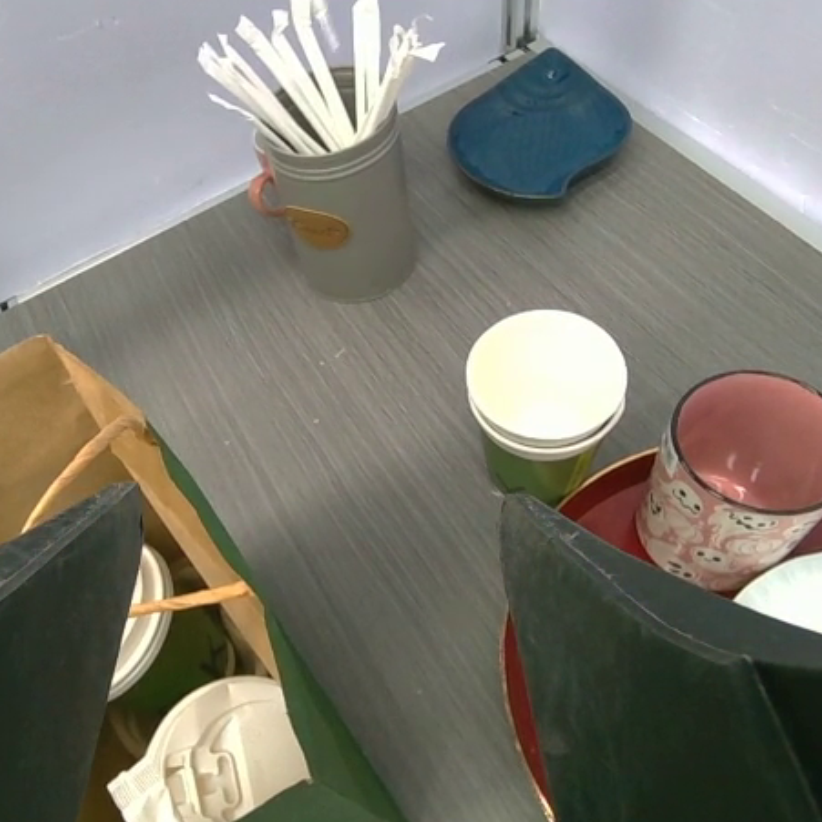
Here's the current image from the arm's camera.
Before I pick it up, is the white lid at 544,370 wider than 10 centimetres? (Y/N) N.
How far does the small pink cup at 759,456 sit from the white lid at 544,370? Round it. It comes to 12 centimetres.
